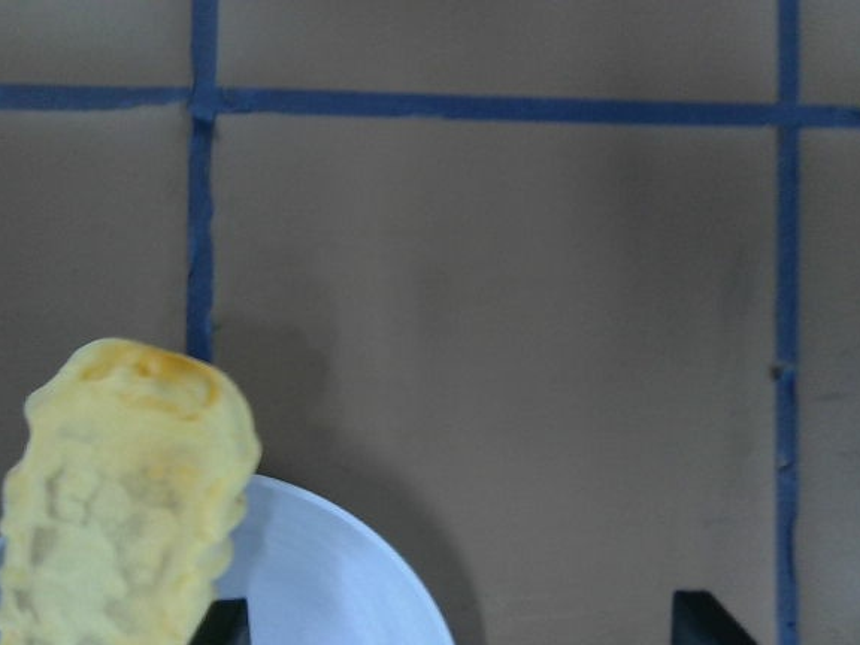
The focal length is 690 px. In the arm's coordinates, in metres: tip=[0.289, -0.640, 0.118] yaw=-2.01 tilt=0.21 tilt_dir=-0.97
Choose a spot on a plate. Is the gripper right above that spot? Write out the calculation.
Plate: at (350, 630)
Where the gripper would land: (404, 524)
Offset right in the image ~ -0.022 m
Offset up in the image ~ -0.040 m
Image right, in the arm's axes = (cos(yaw), sin(yaw)) = (cos(-2.01), sin(-2.01)) = (-0.425, -0.905)
Image up, in the arm's axes = (-sin(yaw), cos(yaw)) = (0.905, -0.425)
Move = offset right * image right + offset up * image up = -0.022 * (-0.425, -0.905) + (-0.040) * (0.905, -0.425) = (-0.027, 0.037) m
New position = tip + move = (0.289, -0.640) + (-0.027, 0.037) = (0.262, -0.603) m
Length of the move = sqrt((-0.027)**2 + 0.037**2) = 0.046 m
Lined up (within 0.02 m)? 0.046 >= 0.02, so no
